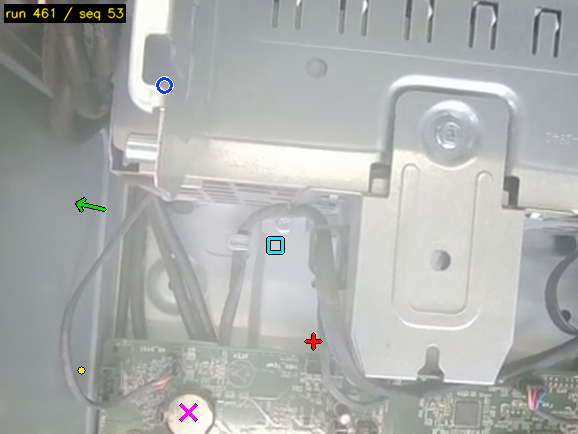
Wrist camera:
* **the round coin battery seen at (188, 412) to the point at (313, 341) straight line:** 6.4 cm.
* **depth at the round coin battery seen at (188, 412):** 22.6 cm.
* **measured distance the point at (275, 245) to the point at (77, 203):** 9.0 cm.
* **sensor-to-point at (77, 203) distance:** 20.0 cm.
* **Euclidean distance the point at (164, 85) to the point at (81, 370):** 15.6 cm.
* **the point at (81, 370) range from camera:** 21.4 cm.
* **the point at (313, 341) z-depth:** 24.9 cm.
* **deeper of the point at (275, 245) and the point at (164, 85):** The point at (275, 245).
